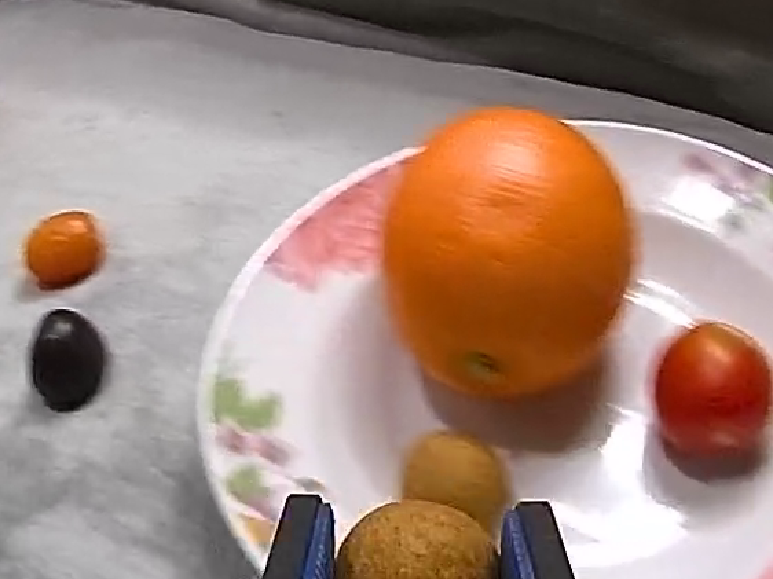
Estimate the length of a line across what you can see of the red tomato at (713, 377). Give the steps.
Actual span ≈ 3.1 cm
Opposite edges: (710, 322), (718, 454)
Span in the image = √((718 - 710)² + (454 - 322)²) = 132 px
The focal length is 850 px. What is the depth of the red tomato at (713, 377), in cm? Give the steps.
Depth = focal length × actual span / span in the image = 850 × 3.1 / 132 = 20.0 cm
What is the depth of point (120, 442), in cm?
22.7
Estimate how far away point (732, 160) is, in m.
0.238
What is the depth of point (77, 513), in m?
0.211
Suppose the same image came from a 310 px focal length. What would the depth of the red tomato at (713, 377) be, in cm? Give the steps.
Depth = focal length × actual span / span in the image = 310 × 3.1 / 132 = 7.3 cm
